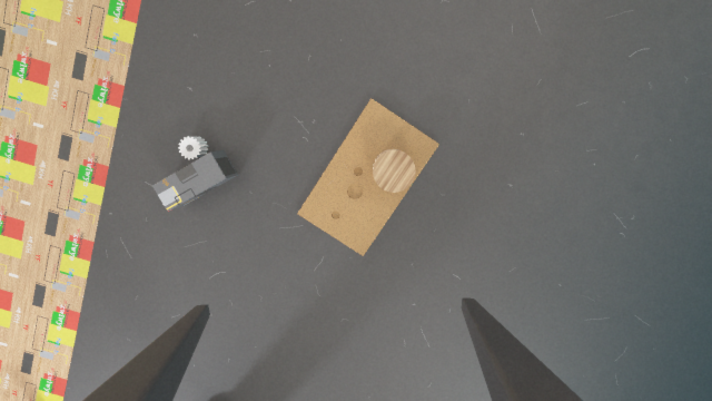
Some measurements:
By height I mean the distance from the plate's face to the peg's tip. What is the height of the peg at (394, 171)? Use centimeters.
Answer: 3.0 cm.
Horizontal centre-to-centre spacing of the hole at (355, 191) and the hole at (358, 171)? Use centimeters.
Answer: 2.4 cm.
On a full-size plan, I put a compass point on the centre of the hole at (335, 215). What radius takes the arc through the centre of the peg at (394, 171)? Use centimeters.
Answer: 8.7 cm.
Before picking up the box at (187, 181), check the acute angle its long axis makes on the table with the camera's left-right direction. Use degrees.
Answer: 29°.
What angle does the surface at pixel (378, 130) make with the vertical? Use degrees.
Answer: 90°.
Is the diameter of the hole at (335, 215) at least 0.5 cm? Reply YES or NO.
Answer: YES.
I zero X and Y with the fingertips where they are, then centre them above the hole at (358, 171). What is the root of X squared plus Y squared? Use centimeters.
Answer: 1.7 cm.
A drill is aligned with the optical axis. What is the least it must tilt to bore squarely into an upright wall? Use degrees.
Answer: 81°.
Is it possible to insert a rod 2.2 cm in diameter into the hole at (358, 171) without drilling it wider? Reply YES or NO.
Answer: NO.
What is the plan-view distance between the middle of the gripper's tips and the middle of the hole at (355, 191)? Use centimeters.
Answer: 1.1 cm.
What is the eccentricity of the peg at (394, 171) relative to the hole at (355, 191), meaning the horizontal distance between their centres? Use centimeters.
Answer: 5.2 cm.
